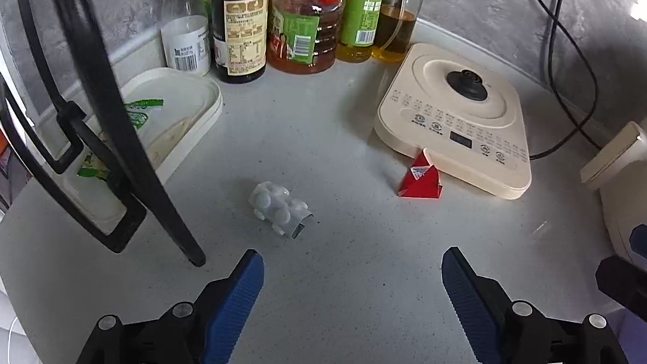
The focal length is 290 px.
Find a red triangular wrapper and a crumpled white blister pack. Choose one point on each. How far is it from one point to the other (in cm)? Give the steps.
Red triangular wrapper: at (419, 178), depth ≈ 22.4 cm
Crumpled white blister pack: at (279, 209), depth ≈ 18.5 cm
Difference across the image ≈ 10.3 cm
Depth difference = 22.4 - 18.5 = 3.9 cm
Total distance = sqrt(difference across the image^2 + depth difference^2) = sqrt(10.3^2 + 3.9^2) = 11.0 cm
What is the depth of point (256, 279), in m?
0.103
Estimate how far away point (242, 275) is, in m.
0.089
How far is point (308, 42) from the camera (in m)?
0.279
